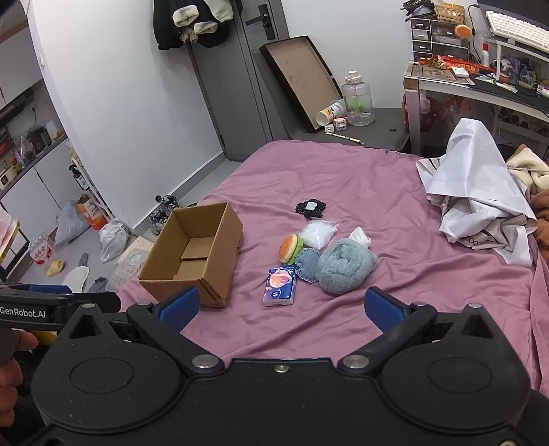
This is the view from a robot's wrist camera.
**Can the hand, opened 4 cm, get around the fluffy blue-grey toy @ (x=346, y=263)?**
no

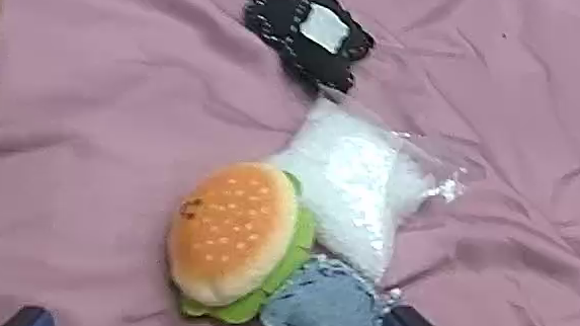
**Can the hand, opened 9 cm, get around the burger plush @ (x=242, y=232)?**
yes

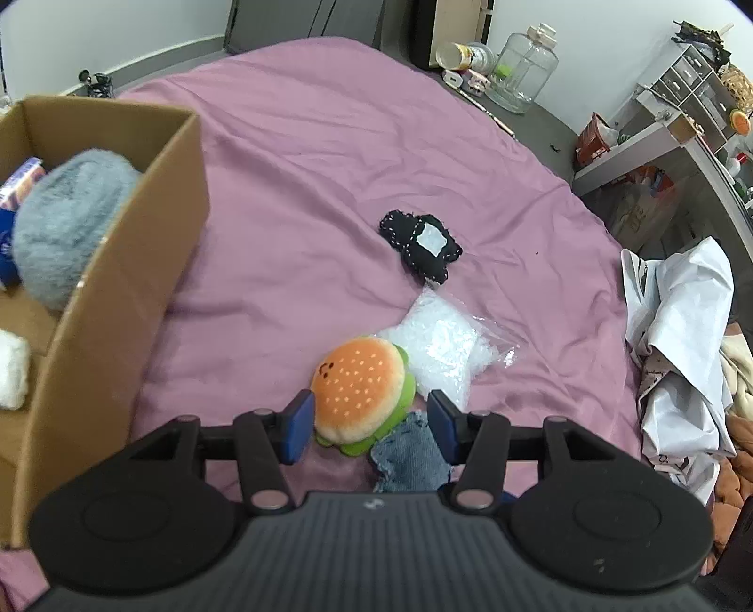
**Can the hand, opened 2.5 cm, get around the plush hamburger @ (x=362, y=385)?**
no

